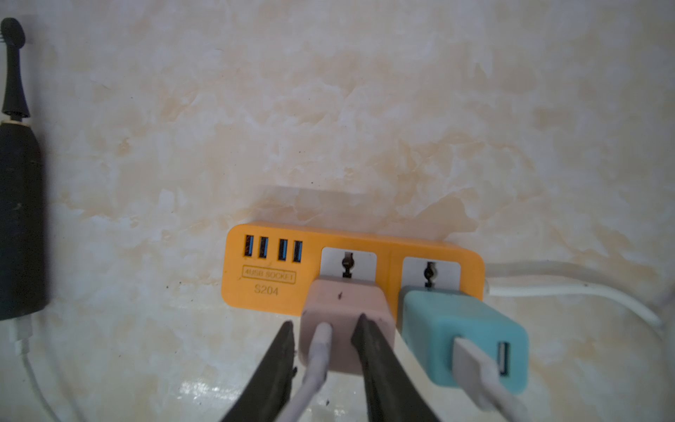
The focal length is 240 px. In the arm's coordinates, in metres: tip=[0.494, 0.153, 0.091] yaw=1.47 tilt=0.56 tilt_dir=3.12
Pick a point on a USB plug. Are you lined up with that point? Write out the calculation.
USB plug: pixel (320, 337)
Where the gripper would land: (331, 337)
Gap right in the image ~ -0.003 m
Gap up in the image ~ 0.004 m
Image right, in the arm's axes = (cos(yaw), sin(yaw)) = (cos(1.47), sin(1.47)) = (0.101, 0.995)
Image up, in the arm's axes = (-sin(yaw), cos(yaw)) = (-0.995, 0.101)
Move = gap right * image right + gap up * image up = -0.003 * (0.101, 0.995) + 0.004 * (-0.995, 0.101) = (-0.004, -0.003) m
Goal = tip + move = (0.494, 0.153) + (-0.004, -0.003) = (0.490, 0.150) m
Distance to move = sqrt((-0.004)**2 + (-0.003)**2) = 0.005 m
Lined up (within 0.02 m)? 0.005 < 0.02, so yes
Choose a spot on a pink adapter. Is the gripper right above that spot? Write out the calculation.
Pink adapter: pixel (344, 300)
Where the gripper would land: (331, 337)
Gap right in the image ~ 0.005 m
Gap up in the image ~ 0.011 m
Image right, in the arm's axes = (cos(yaw), sin(yaw)) = (cos(1.47), sin(1.47)) = (0.101, 0.995)
Image up, in the arm's axes = (-sin(yaw), cos(yaw)) = (-0.995, 0.101)
Move = gap right * image right + gap up * image up = 0.005 * (0.101, 0.995) + 0.011 * (-0.995, 0.101) = (-0.010, 0.006) m
Goal = tip + move = (0.494, 0.153) + (-0.010, 0.006) = (0.484, 0.159) m
Distance to move = sqrt((-0.010)**2 + 0.006**2) = 0.012 m
Lined up (within 0.02 m)? 0.012 < 0.02, so yes
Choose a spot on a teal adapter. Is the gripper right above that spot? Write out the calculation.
Teal adapter: pixel (463, 328)
Where the gripper would land: (331, 337)
Gap right in the image ~ 0.056 m
Gap up in the image ~ 0.002 m
Image right, in the arm's axes = (cos(yaw), sin(yaw)) = (cos(1.47), sin(1.47)) = (0.101, 0.995)
Image up, in the arm's axes = (-sin(yaw), cos(yaw)) = (-0.995, 0.101)
Move = gap right * image right + gap up * image up = 0.056 * (0.101, 0.995) + 0.002 * (-0.995, 0.101) = (0.004, 0.056) m
Goal = tip + move = (0.494, 0.153) + (0.004, 0.056) = (0.498, 0.209) m
Distance to move = sqrt(0.004**2 + 0.056**2) = 0.056 m
Lined up (within 0.02 m)? 0.056 >= 0.02, so no
